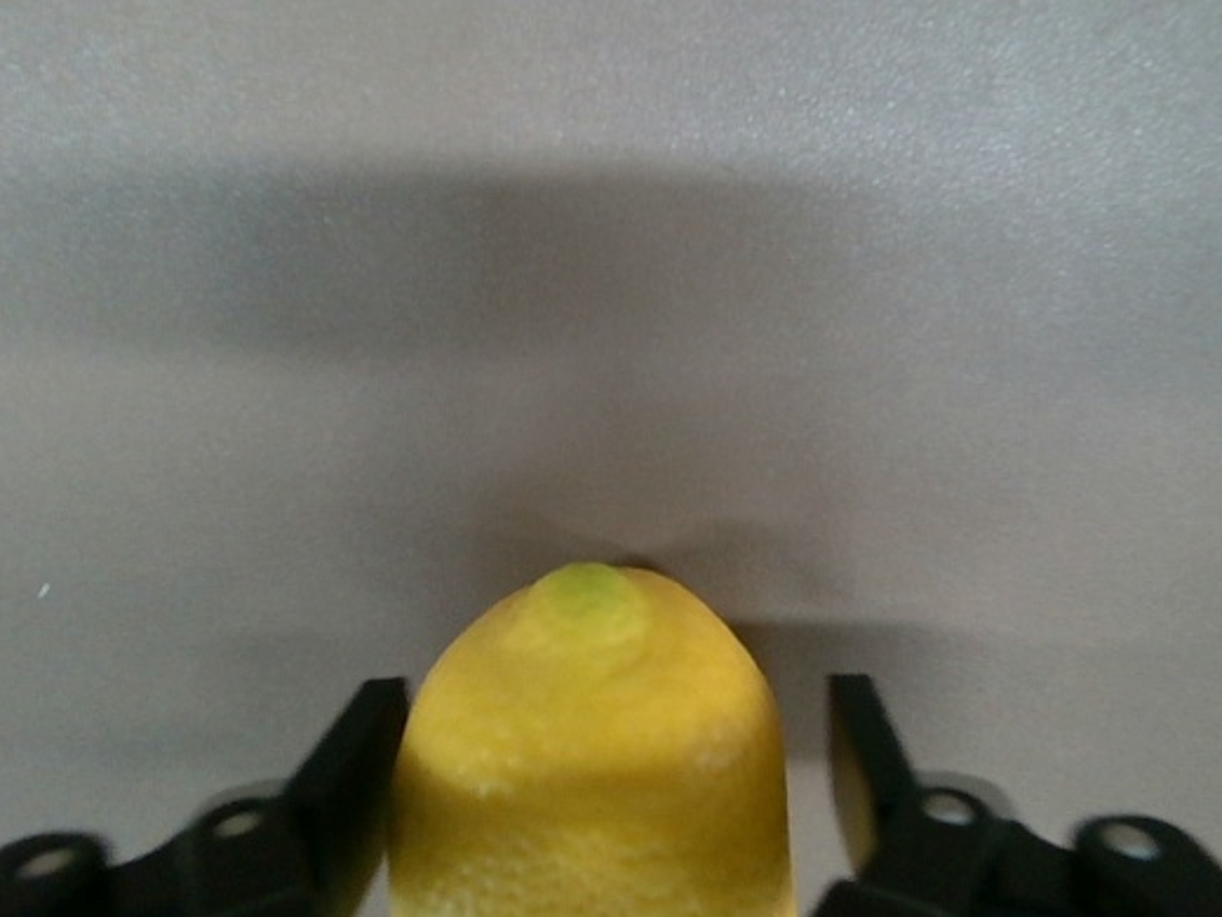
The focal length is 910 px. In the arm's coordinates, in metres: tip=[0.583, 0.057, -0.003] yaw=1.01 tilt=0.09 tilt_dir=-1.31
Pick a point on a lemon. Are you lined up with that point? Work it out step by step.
Lemon: at (591, 791)
Where the gripper would land: (618, 708)
Gap right in the image ~ 0.001 m
Gap up in the image ~ 0.013 m (measured in the arm's xy plane; from this camera angle, the point appears below the landing spot)
Image right, in the arm's axes = (cos(yaw), sin(yaw)) = (cos(1.01), sin(1.01)) = (0.532, 0.847)
Image up, in the arm's axes = (-sin(yaw), cos(yaw)) = (-0.847, 0.532)
Move = gap right * image right + gap up * image up = 0.001 * (0.532, 0.847) + 0.013 * (-0.847, 0.532) = (-0.010, 0.008) m
Target = tip + move = (0.583, 0.057) + (-0.010, 0.008) = (0.573, 0.065) m
Distance to move = sqrt((-0.010)**2 + 0.008**2) = 0.013 m
Lined up (within 0.02 m)? 0.013 < 0.02, so yes
